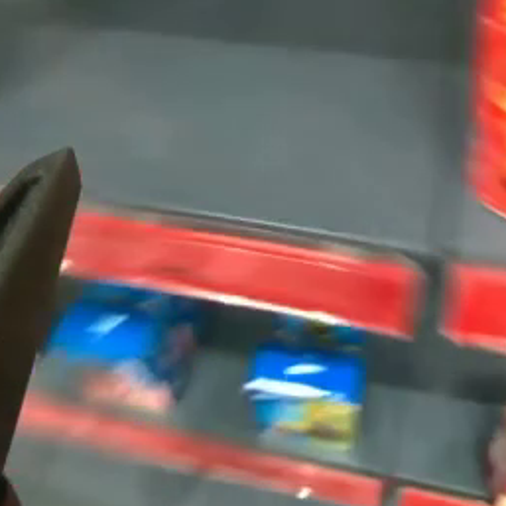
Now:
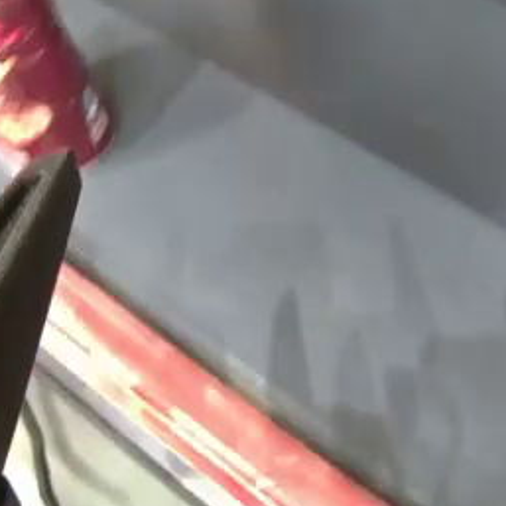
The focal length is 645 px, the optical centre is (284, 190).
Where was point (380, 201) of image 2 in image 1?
[203, 66]
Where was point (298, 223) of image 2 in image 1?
[141, 101]
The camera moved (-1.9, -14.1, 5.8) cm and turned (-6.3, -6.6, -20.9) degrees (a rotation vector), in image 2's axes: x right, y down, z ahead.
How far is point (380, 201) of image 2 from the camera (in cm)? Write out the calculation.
Match in image 1: (203, 66)
Lens distortion: small
With the camera's turn undone = (203, 66) rotated by (6.3, 6.6, 20.9) degrees = (339, -15)
Parallax in y = -15 - 201 = -216 px
Pixels from centre = -15 - 190 = -205 px
Depth = (focal length * move down - pixels from centre * move ahead) / parallax = (645 * (-14.1) - (-205) * 5.8) / (-216) = (-9094.5 - (-1189)) / (-216) = -7905.5 / (-216) = 36.6 cm
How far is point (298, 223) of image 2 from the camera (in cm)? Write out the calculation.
Match in image 1: (141, 101)
Lens distortion: small
With the camera's turn undone = (141, 101) rotated by (6.3, 6.6, 20.9) degrees = (267, -2)
Parallax in y = -2 - 223 = -225 px
Pixels from centre = -2 - 190 = -192 px
Depth = (focal length * move down - pixels from centre * move ahead) / parallax = (645 * (-14.1) - (-192) * 5.8) / (-225) = (-9094.5 - (-1113.6)) / (-225) = -7980.9 / (-225) = 35.5 cm
